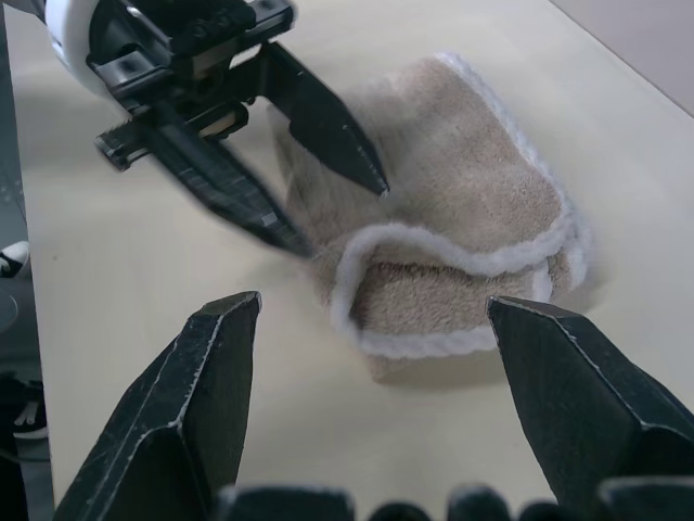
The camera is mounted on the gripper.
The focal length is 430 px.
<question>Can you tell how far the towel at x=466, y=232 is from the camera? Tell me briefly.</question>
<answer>The towel at x=466, y=232 is at a depth of 19.1 cm.</answer>
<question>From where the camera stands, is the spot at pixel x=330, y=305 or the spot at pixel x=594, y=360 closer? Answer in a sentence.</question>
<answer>In the depth comparison of the spot at pixel x=330, y=305 and the spot at pixel x=594, y=360, the closer one is the spot at pixel x=594, y=360.</answer>
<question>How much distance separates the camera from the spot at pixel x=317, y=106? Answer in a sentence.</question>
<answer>From the viewpoint of this photo, the spot at pixel x=317, y=106 is 17.0 cm away.</answer>
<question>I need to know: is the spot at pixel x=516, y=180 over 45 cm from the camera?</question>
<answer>no</answer>
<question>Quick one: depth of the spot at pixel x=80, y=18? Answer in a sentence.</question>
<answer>The spot at pixel x=80, y=18 has a depth from the camera of 13.3 cm.</answer>
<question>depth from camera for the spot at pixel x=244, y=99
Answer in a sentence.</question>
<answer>The spot at pixel x=244, y=99 has a depth from the camera of 17.7 cm.</answer>
